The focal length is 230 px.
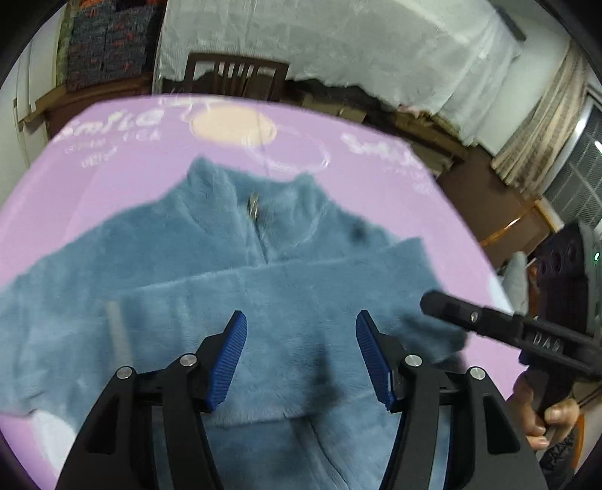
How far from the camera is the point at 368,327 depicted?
101 mm

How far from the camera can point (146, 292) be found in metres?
0.136

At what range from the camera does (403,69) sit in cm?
78.1

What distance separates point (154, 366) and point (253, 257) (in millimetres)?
115

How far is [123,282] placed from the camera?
0.434ft

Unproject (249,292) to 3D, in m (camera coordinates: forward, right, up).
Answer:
(0.167, -0.039, -0.027)

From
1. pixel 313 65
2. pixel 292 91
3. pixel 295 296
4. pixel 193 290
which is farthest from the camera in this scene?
pixel 292 91

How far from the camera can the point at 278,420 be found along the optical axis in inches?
4.69

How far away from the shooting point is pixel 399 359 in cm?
7.7

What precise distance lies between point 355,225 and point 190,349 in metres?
0.204

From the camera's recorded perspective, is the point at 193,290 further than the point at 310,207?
No

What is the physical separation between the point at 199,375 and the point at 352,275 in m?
0.163

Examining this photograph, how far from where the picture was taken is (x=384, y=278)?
21.5 cm

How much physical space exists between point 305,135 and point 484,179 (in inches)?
56.55

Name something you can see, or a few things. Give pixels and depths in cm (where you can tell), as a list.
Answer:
- dark wooden chair [237, 74]: 65.7 cm
- peach circle [233, 126]: 34.4 cm
- fluffy blue-grey zip-neck fleece jacket [263, 300]: 16.7 cm
- pink bed sheet [94, 181]

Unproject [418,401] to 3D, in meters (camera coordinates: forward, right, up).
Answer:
(0.053, 0.035, -0.044)

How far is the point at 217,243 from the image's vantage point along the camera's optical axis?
7.10 inches

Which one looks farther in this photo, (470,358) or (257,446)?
(470,358)
